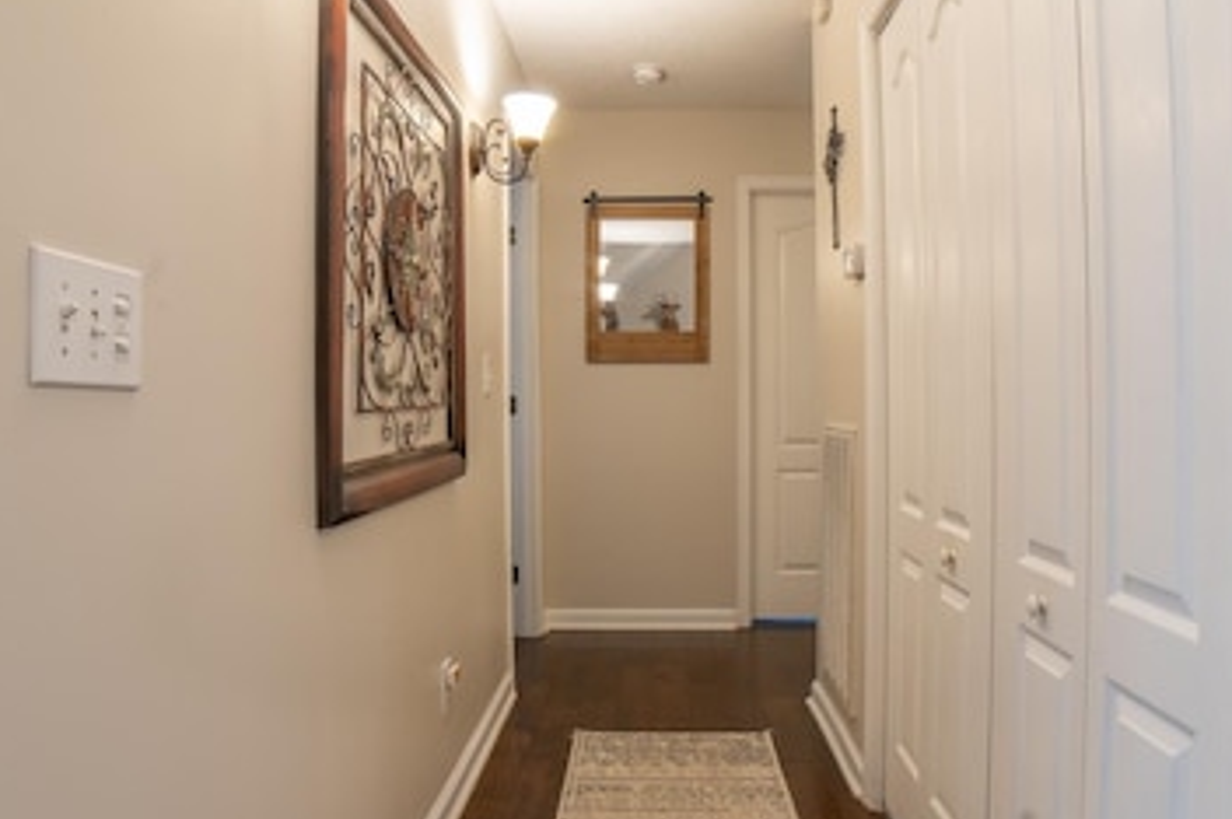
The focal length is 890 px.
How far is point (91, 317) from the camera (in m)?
0.871
